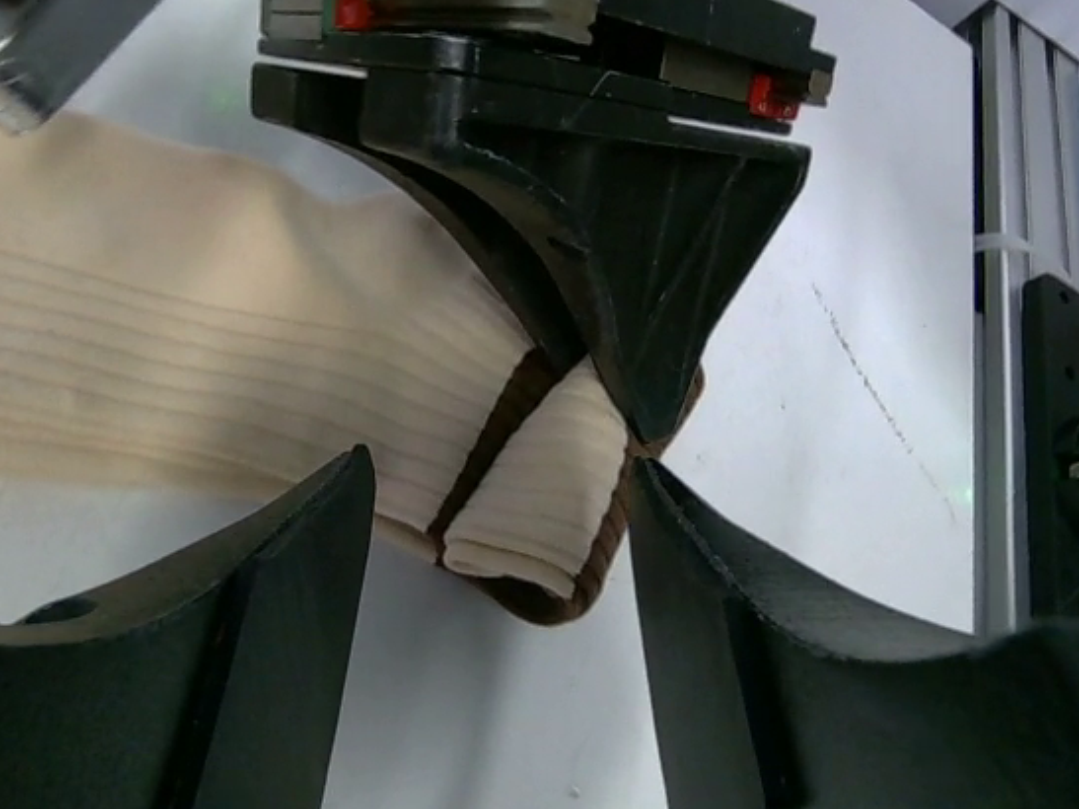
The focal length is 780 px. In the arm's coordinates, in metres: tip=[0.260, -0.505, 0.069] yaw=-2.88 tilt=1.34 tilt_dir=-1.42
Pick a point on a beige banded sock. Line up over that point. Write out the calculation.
Beige banded sock: pixel (135, 310)
Where the gripper would land: (427, 525)
Offset right in the picture ≈ -0.074 m
Offset up in the picture ≈ 0.044 m
Picture right, in the arm's axes = (cos(yaw), sin(yaw)) = (cos(-2.88), sin(-2.88)) = (-0.966, -0.259)
Picture up, in the arm's axes = (-sin(yaw), cos(yaw)) = (0.259, -0.966)
Move = offset right * picture right + offset up * picture up = -0.074 * (-0.966, -0.259) + 0.044 * (0.259, -0.966) = (0.083, -0.023) m
New position = tip + move = (0.260, -0.505) + (0.083, -0.023) = (0.343, -0.528) m
Distance to move = sqrt(0.083^2 + (-0.023)^2) = 0.086 m
Lined up before the move (within 0.02 m)? 0.086 >= 0.02, so no
